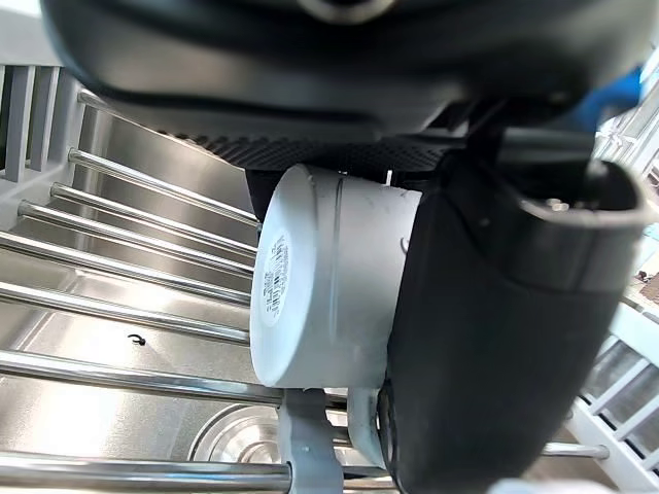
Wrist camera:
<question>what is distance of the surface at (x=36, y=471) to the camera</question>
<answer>roughly 4 inches</answer>
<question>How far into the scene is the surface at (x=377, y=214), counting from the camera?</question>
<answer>roughly 3 inches</answer>
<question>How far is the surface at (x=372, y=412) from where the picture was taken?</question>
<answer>roughly 3 inches</answer>
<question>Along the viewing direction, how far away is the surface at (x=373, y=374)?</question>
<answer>roughly 3 inches</answer>
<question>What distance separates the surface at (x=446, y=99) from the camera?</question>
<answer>roughly 2 inches</answer>
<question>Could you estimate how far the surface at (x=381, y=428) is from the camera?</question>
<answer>roughly 3 inches</answer>
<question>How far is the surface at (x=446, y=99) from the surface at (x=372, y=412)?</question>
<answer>roughly 3 inches</answer>
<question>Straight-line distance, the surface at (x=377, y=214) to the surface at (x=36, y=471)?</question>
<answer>roughly 5 inches</answer>
